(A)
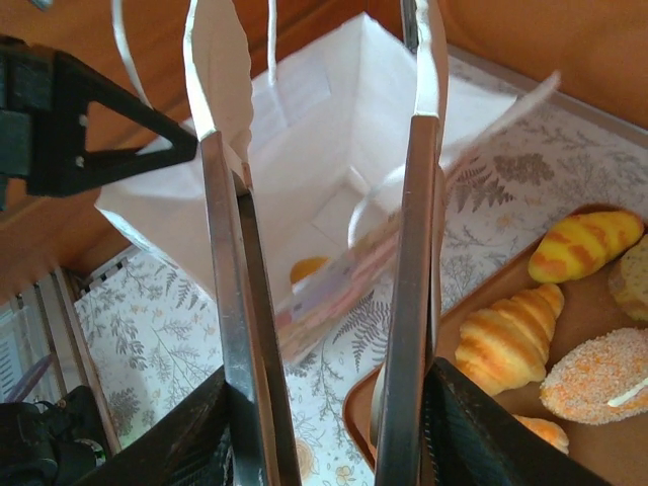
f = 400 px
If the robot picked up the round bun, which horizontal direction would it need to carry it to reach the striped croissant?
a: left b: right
a
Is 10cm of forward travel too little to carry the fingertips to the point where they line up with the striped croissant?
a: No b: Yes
b
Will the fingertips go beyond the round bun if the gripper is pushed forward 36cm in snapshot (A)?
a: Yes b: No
a
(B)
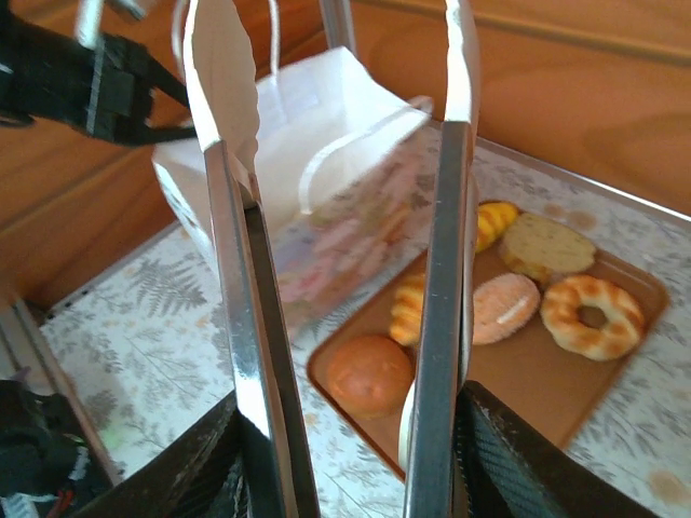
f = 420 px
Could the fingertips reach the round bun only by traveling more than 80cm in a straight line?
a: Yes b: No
b
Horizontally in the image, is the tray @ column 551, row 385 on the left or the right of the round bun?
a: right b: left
a
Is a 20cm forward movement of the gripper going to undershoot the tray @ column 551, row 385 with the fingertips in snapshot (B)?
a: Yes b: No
a
